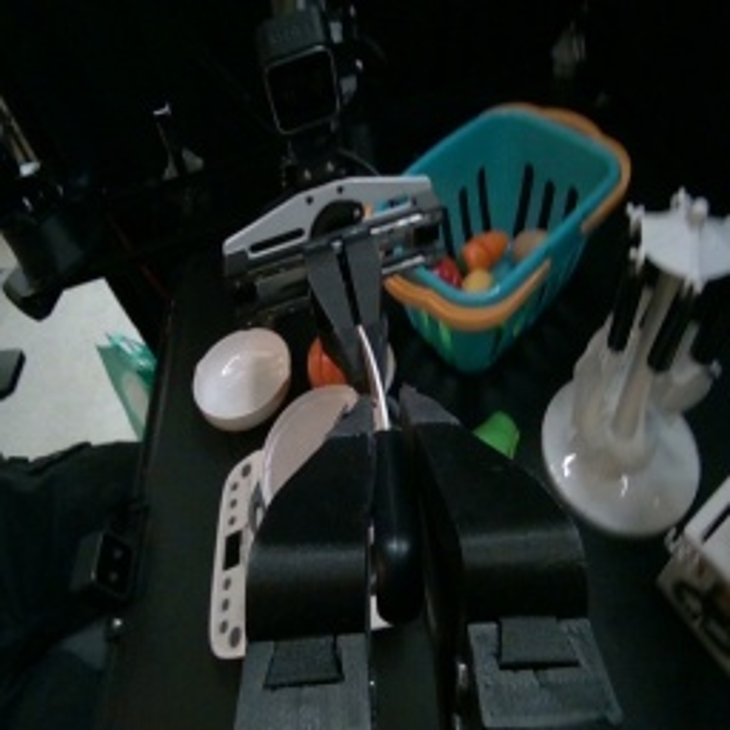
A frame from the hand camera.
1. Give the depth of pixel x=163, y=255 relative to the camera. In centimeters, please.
Approx. 74.7 cm
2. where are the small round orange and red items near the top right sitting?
They're inside the teal basket.
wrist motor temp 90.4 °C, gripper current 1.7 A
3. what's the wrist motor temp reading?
The wrist motor is at 90.4 °C.
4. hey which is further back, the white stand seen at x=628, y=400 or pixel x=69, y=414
Pixel x=69, y=414
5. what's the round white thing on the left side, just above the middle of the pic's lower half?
It's a small white bowl.
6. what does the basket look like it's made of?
It looks like plastic.
